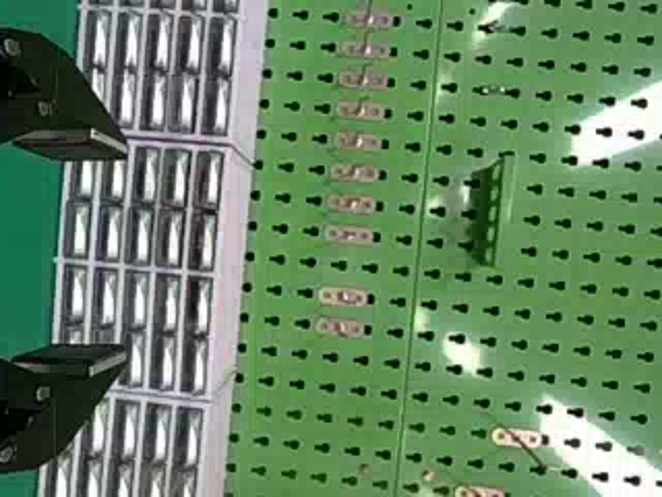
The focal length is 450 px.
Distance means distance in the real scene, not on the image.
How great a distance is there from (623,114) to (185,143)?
2.212 feet

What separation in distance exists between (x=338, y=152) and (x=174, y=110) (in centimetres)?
26.5

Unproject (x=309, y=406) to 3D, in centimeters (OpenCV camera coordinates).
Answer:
(-3.6, 25.9, 72.7)

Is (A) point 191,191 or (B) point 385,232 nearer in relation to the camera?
(A) point 191,191

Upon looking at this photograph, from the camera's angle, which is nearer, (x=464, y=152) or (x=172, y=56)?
(x=172, y=56)

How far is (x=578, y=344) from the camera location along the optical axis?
0.721 metres

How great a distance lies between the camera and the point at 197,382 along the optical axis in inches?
22.71

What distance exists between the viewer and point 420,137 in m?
0.725

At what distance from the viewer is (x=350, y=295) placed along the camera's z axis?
2.382 feet

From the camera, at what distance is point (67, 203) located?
1.877ft

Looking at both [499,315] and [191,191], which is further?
[499,315]

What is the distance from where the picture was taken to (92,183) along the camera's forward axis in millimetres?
570

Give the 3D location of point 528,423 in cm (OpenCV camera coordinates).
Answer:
(31.8, 28.2, 72.3)

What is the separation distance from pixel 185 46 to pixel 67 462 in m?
0.568

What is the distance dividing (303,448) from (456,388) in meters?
0.268

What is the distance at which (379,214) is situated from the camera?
72.5 cm

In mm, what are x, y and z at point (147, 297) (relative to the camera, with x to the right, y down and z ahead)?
(-239, 63, 573)

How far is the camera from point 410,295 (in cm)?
72.5

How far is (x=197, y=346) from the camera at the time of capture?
576 millimetres

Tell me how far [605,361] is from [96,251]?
2.559ft

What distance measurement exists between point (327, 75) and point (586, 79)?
0.413m
